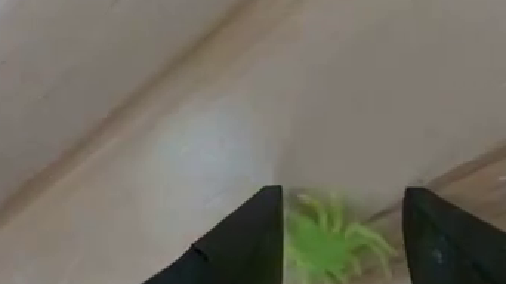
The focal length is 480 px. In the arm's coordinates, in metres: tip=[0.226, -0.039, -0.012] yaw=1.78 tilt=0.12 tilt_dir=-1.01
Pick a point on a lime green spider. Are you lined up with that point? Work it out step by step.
Lime green spider: pixel (327, 252)
Going straight down, the gripper lands at: (346, 207)
Error right in the picture ≈ -0.004 m
Error up in the picture ≈ -0.013 m
Picture right, in the arm's axes = (cos(yaw), sin(yaw)) = (cos(1.78), sin(1.78)) = (-0.208, 0.978)
Picture up, in the arm's axes = (-sin(yaw), cos(yaw)) = (-0.978, -0.208)
Move = error right × picture right + error up × picture up = -0.004 × (-0.208, 0.978) + (-0.013) × (-0.978, -0.208) = (0.014, -0.001) m
New position = tip + move = (0.226, -0.039) + (0.014, -0.001) = (0.240, -0.040) m
Distance to move = √(0.014² + (-0.001)²) = 0.014 m
Lined up (within 0.02 m)? 0.014 < 0.02, so yes
